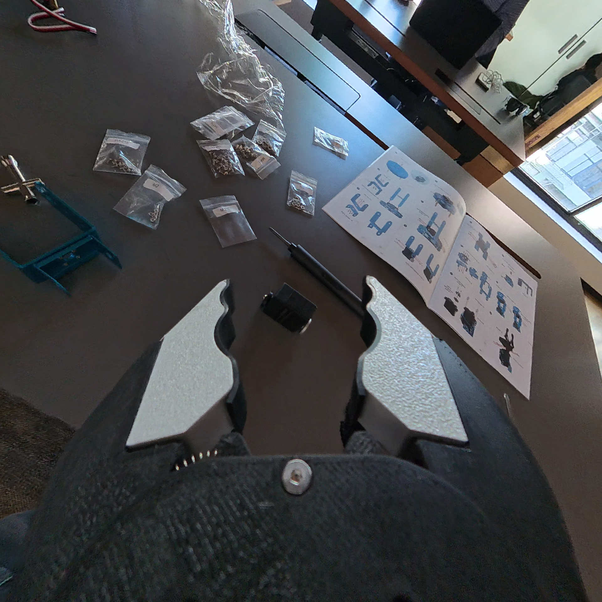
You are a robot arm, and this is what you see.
From this vantage point, how far off is the spot at (13, 387)? Give it in m.

0.169 m.

How far apart, point to point, are the spot at (90, 1) and the spot at (452, 94)? Give it in m.

1.209 m.

How much more distant than the spot at (108, 399) is the spot at (220, 163)? Give it in m.

0.239 m.

What distance separates the spot at (452, 94) from the camera? Give it in m.

1.019 m.

